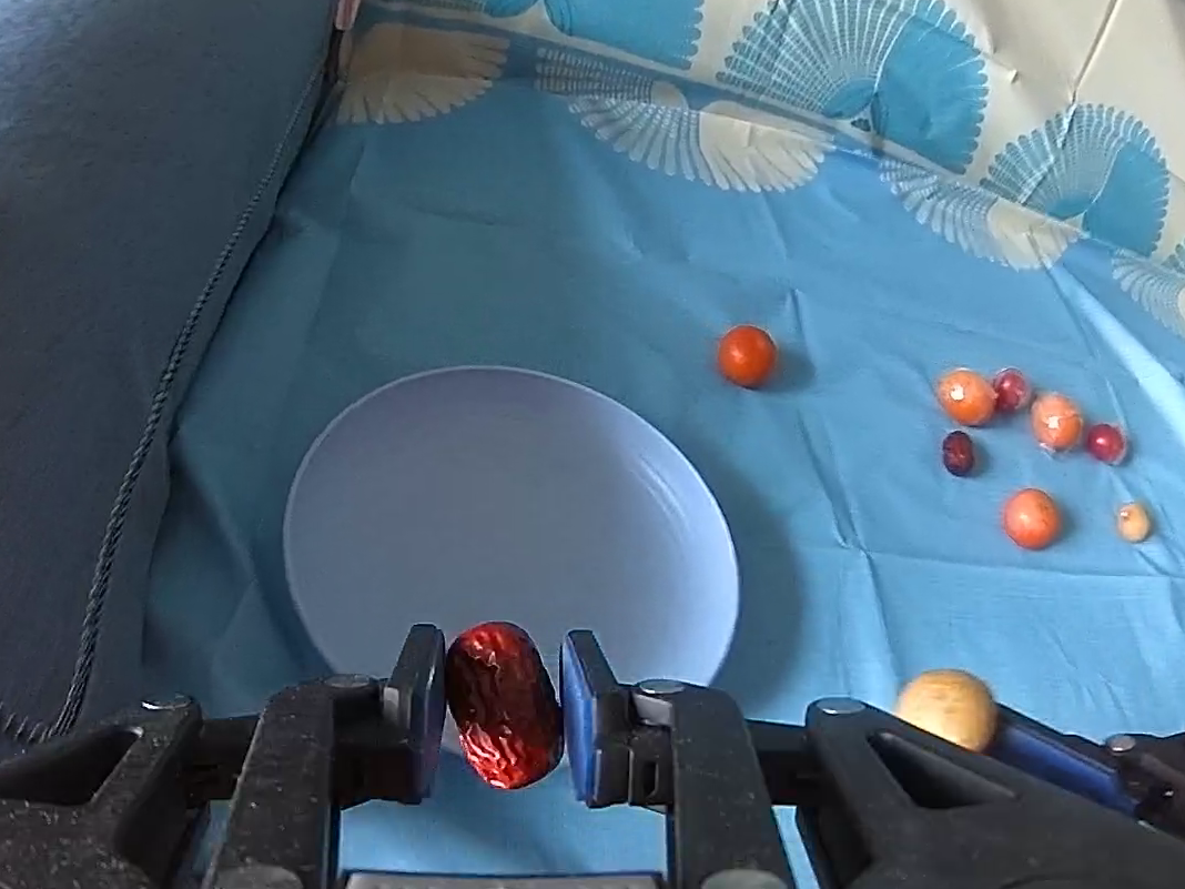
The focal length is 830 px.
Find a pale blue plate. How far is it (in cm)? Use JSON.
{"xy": [509, 506], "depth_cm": 38.3}
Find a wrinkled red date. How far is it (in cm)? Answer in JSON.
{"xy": [504, 719], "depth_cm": 12.9}
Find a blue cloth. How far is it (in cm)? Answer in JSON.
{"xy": [864, 262], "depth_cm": 58.8}
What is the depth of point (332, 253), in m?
0.48
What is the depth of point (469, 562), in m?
0.36
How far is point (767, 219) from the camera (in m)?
0.59
